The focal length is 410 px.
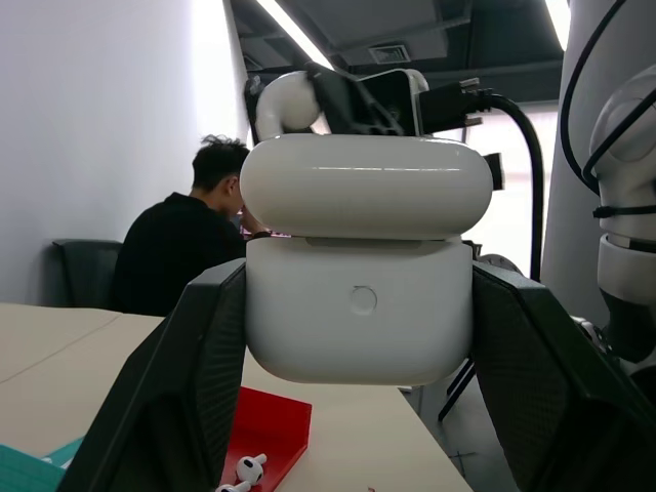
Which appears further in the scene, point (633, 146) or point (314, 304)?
point (633, 146)

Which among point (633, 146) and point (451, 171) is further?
point (633, 146)

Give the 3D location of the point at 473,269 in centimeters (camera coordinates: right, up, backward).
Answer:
(3.5, -0.5, -9.6)

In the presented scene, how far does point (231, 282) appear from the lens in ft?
0.279

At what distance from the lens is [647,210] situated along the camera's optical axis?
0.288m

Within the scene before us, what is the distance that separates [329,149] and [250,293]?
3.6 centimetres

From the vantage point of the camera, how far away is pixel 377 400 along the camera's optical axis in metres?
0.472

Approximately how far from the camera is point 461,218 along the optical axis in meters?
0.080

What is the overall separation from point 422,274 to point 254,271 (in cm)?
3.7

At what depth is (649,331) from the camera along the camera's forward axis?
0.310m

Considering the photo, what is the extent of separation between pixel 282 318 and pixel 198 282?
0.019m

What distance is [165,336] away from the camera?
0.217 feet

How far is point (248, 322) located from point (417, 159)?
50mm

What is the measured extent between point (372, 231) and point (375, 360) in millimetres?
26

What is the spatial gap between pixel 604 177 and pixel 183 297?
344 millimetres

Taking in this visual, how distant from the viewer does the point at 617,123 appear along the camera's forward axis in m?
0.288

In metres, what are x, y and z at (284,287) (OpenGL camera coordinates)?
(-0.009, -0.008, -0.085)

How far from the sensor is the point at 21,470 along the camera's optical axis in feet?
0.722

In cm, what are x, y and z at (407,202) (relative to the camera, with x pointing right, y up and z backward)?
(1.5, 0.9, -7.8)

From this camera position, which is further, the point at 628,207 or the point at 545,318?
the point at 628,207

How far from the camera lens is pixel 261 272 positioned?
8.9 centimetres
